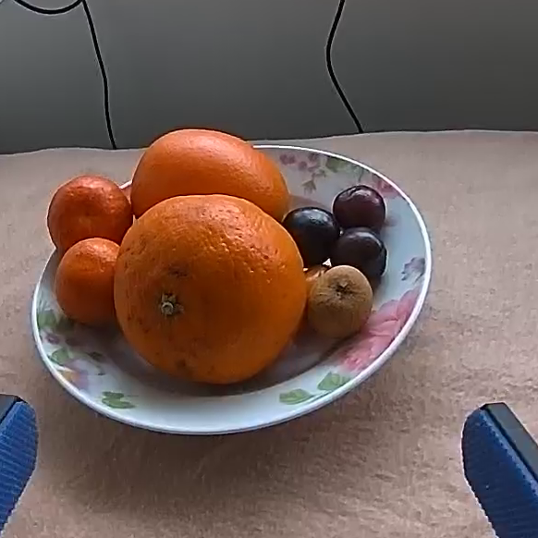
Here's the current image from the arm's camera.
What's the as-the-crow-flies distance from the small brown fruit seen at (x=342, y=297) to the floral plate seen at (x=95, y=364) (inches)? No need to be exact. Best guess: 4 inches.
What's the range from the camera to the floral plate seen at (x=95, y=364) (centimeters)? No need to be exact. Around 23 centimeters.
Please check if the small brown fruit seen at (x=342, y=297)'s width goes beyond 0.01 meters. yes
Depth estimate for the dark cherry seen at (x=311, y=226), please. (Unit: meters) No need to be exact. Looks like 0.25 meters.
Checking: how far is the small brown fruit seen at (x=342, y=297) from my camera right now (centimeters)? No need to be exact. I'd estimate 21 centimeters.
